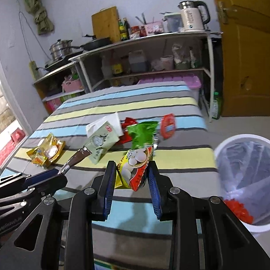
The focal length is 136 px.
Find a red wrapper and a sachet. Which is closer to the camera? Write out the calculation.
Red wrapper: pixel (168, 126), depth ≈ 25.2 cm
Sachet: pixel (77, 158), depth ≈ 16.9 cm
Depths: 16.9 < 25.2
Answer: sachet
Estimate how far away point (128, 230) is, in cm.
14.1
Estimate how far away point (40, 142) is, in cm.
29.3
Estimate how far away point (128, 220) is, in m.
0.15
